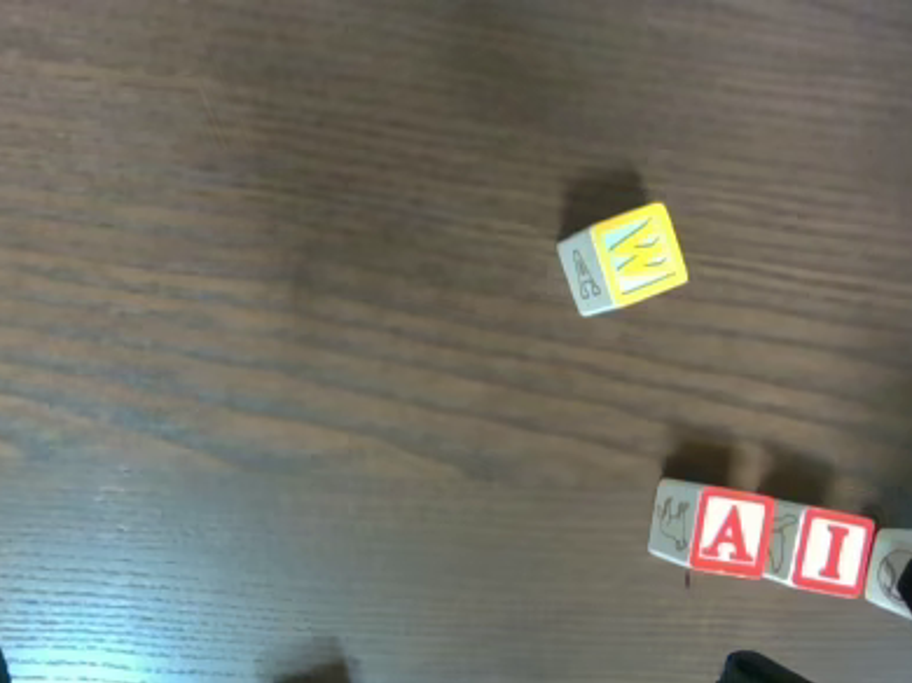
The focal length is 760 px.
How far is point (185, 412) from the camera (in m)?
0.275
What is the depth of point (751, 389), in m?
0.302
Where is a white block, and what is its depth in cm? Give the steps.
Position in the image: (672, 515)
Edges: (666, 560), (681, 481)
Apparent size = √((681 − 666)² + (560 − 481)²) = 80 px
Real size ≈ 3.0 cm
Depth = focal length × real size / apparent size = 760 × 3.0 / 80 = 28.5 cm
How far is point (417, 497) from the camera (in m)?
0.286
